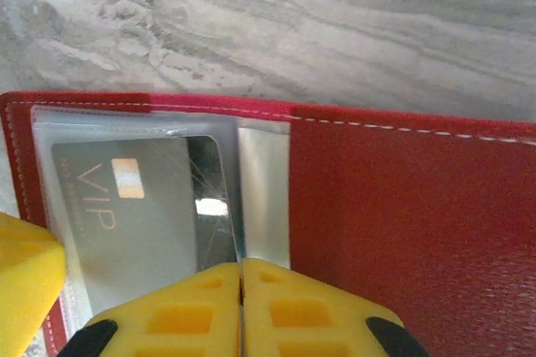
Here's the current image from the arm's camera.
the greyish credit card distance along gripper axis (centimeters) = 1.6
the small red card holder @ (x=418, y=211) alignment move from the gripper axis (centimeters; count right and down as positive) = [3.7, -2.4]
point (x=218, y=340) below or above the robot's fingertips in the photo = below
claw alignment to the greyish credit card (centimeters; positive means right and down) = [-2.6, -1.2]
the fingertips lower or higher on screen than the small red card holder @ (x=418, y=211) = lower
